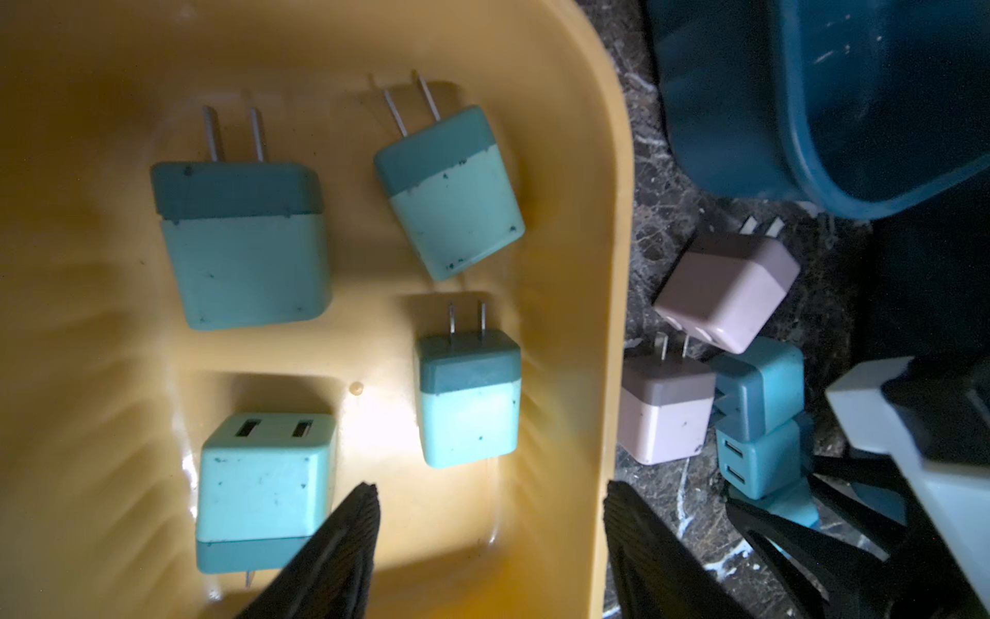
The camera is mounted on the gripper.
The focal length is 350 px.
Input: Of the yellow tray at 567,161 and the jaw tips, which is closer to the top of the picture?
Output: The yellow tray at 567,161.
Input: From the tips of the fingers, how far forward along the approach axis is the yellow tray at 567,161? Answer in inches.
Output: 2 inches.
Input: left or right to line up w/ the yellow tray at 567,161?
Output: Right.
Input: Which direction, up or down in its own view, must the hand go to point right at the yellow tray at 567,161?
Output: Up.
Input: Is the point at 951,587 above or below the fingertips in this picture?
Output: Below.
